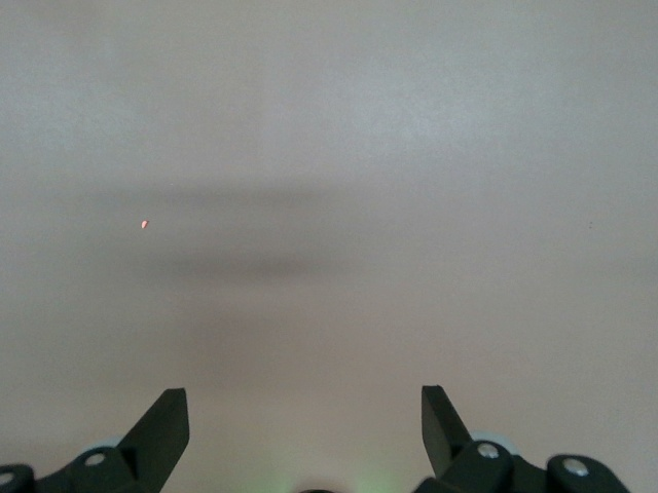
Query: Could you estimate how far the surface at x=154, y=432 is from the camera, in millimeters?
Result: About 121 millimeters.
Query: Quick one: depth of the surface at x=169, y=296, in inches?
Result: It's roughly 24.6 inches from the lens.
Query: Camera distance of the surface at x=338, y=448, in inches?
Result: Estimated at 26.8 inches.
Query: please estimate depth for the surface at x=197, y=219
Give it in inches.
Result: Somewhere near 23.3 inches.
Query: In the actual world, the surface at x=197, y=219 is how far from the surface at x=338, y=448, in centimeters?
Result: Close to 45.1 centimeters.
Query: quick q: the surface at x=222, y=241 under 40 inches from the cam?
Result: Yes.
